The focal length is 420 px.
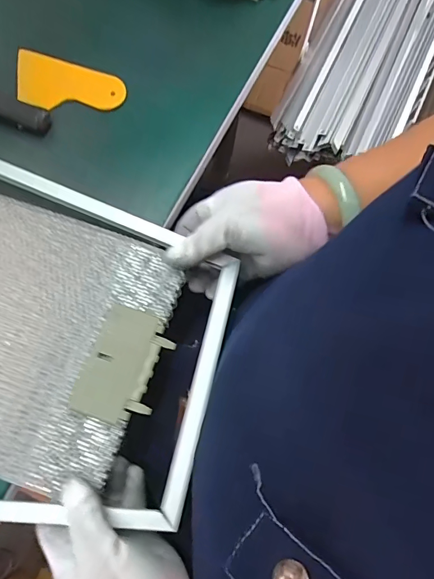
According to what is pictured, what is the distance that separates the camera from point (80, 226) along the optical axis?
0.35m

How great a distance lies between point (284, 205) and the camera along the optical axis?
1.026 ft

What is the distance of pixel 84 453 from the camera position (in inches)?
11.15

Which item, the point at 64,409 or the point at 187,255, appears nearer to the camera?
the point at 64,409

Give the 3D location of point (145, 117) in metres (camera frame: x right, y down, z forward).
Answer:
(-0.072, -0.168, 0.424)

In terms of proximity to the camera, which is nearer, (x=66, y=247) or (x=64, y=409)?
(x=64, y=409)

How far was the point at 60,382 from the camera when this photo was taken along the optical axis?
30.1 centimetres

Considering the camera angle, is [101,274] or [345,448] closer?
[345,448]

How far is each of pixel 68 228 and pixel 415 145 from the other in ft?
0.91

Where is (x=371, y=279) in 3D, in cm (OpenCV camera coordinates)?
(6.9, -0.4, 19.3)

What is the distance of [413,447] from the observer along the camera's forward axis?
0.14 metres

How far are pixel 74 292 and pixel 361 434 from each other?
24.9cm

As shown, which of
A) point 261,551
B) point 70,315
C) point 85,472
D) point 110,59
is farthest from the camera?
point 110,59

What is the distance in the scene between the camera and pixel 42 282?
333 mm

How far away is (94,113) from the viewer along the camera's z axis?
0.41 metres

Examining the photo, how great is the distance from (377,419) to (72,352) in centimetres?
23.0

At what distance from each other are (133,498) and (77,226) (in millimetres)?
220

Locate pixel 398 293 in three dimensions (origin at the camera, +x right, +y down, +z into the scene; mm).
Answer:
(75, 3, 180)

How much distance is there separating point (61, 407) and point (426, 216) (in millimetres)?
256

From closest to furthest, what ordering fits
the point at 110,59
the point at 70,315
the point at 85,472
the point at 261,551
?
the point at 261,551 → the point at 85,472 → the point at 70,315 → the point at 110,59

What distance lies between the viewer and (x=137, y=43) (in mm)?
426

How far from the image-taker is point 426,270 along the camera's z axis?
0.578 feet

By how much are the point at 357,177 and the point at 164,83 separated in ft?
0.73
